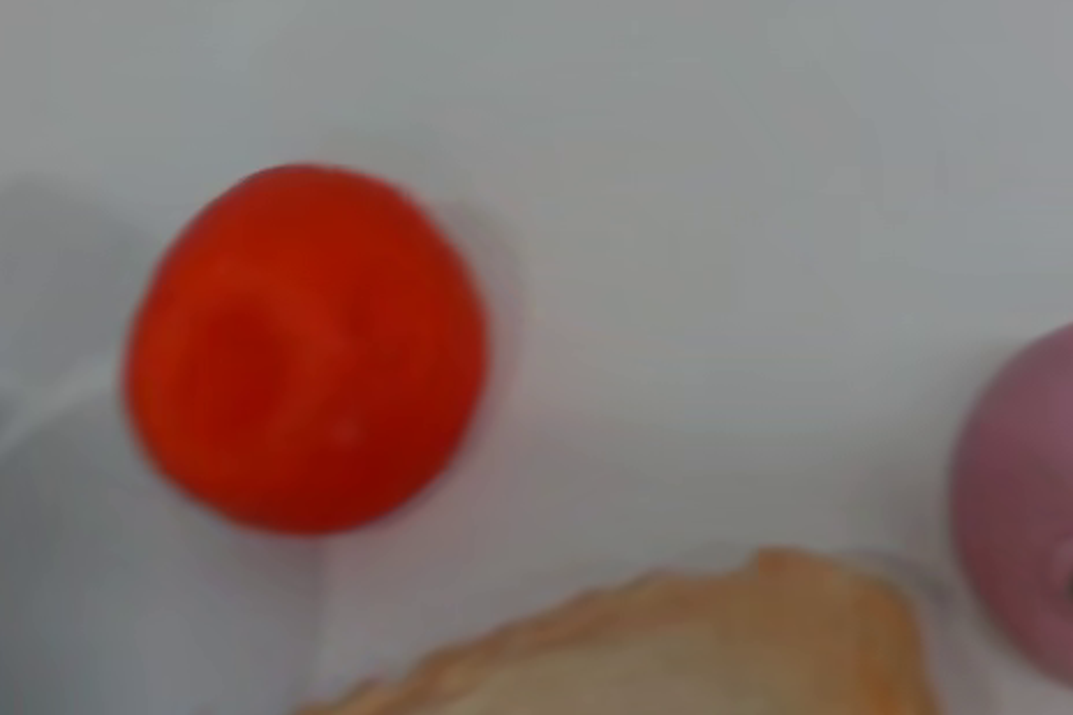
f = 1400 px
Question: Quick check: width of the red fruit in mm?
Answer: 80mm

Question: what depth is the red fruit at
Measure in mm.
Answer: 304mm

